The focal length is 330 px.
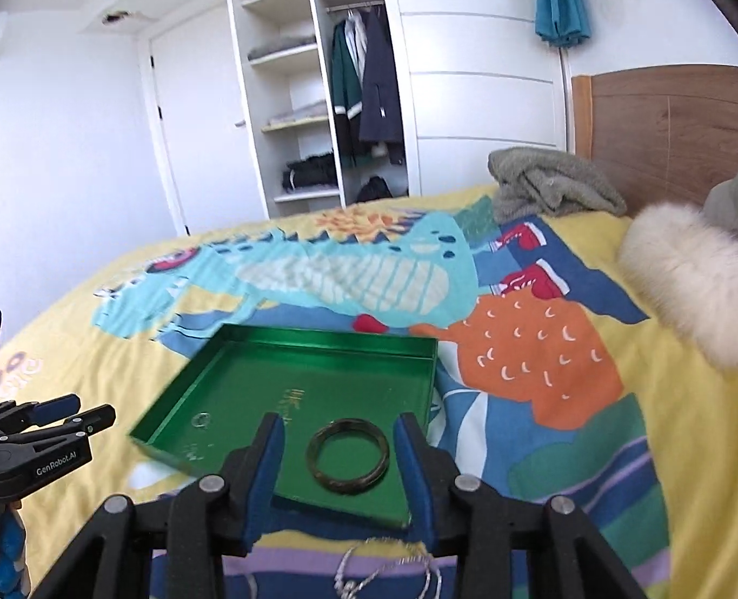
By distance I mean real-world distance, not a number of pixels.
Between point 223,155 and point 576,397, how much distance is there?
2.398 meters

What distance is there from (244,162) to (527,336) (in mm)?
2185

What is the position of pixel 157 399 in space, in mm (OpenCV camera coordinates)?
(-246, 113, 315)

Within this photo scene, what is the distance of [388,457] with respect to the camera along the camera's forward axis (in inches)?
10.76

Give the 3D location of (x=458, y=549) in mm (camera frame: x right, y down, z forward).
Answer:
(23, 59, 61)

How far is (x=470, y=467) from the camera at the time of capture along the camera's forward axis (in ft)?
0.792

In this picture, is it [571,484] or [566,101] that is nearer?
[571,484]

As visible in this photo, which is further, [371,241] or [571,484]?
[371,241]

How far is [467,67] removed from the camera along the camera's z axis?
1.106 m

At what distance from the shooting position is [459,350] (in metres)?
0.379

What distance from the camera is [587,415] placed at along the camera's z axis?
23.8 cm

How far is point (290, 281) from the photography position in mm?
604

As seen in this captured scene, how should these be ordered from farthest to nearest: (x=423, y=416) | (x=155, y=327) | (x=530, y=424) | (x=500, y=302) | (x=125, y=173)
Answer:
(x=125, y=173)
(x=155, y=327)
(x=500, y=302)
(x=423, y=416)
(x=530, y=424)

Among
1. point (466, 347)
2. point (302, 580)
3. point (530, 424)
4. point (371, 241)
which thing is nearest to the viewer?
point (302, 580)

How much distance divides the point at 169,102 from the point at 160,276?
78.56 inches

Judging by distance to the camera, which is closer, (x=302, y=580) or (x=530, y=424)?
(x=302, y=580)

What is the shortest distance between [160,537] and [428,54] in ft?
5.101

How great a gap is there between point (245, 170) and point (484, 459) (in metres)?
2.278

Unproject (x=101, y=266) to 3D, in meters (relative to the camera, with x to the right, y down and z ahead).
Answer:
(-1.735, -0.273, 1.649)

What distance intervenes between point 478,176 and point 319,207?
2.799ft

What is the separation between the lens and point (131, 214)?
1884 mm

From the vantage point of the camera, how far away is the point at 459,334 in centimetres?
41.1

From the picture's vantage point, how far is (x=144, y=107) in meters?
1.812
